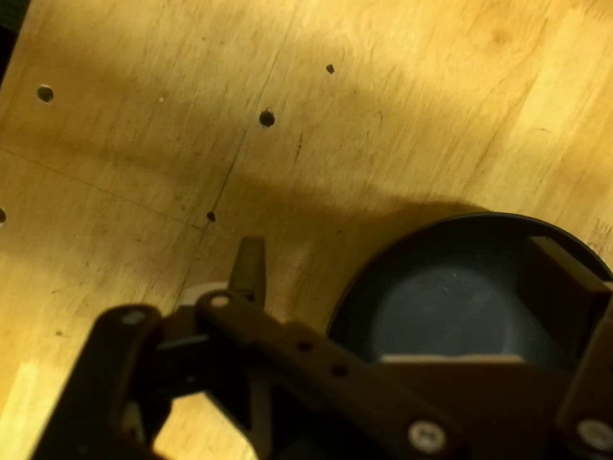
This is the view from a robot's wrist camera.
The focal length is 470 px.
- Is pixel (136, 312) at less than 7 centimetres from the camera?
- No.
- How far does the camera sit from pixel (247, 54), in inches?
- Roughly 11.7 inches from the viewpoint.
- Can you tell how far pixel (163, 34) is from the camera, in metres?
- About 0.295 metres from the camera.
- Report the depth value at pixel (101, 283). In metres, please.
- About 0.309 metres from the camera.
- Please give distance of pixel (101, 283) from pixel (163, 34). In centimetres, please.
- It's about 16.5 centimetres.
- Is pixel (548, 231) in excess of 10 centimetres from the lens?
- Yes.
